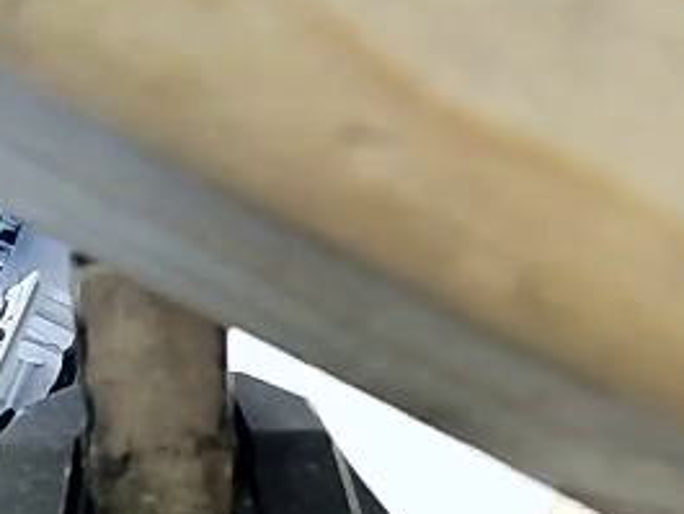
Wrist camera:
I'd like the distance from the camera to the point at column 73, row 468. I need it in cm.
About 6.8 cm.
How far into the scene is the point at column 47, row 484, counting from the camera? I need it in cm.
About 6.5 cm.
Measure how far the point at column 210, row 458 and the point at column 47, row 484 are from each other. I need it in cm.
About 1.5 cm.
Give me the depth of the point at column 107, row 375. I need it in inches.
About 2.5 in.
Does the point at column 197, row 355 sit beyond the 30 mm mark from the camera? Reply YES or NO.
YES.
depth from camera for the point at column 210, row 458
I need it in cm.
About 6.8 cm.
